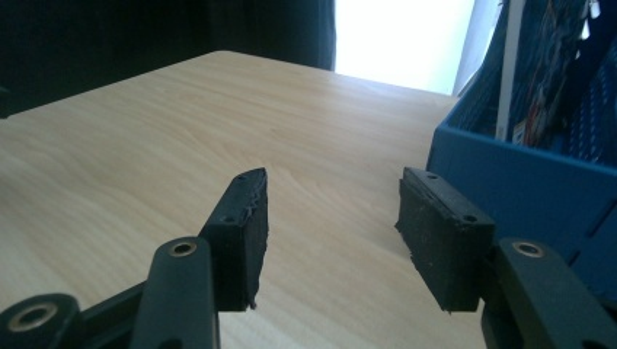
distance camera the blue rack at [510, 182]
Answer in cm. 17.2 cm
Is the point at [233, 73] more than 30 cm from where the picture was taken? yep
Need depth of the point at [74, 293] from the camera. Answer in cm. 19.9 cm
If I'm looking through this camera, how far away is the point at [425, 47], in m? 1.643 m
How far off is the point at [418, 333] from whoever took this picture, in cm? 17.4 cm
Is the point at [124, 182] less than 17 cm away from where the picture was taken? nope
